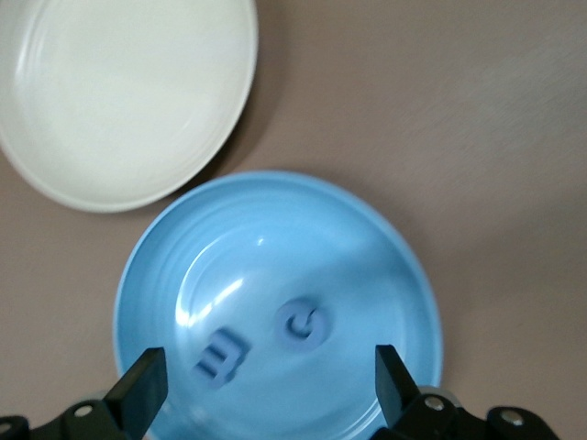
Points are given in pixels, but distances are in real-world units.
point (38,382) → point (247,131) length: 0.253 m
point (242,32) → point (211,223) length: 0.124 m
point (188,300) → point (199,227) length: 0.052 m
